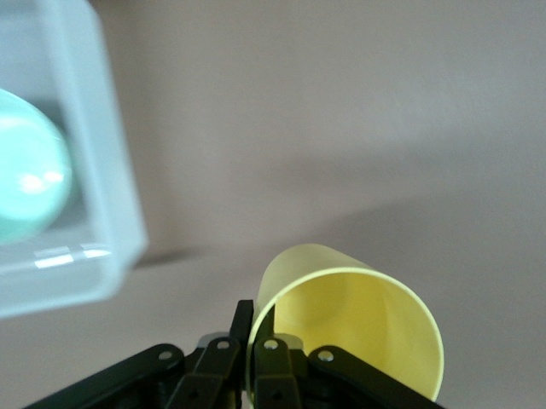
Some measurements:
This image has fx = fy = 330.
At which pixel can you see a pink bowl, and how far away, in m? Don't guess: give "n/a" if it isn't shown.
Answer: n/a
Give a pixel on any box wall, and its distance along the optical axis in m. Don't guess: give "n/a" if it isn't shown.
Answer: (95, 170), 0.211 meters
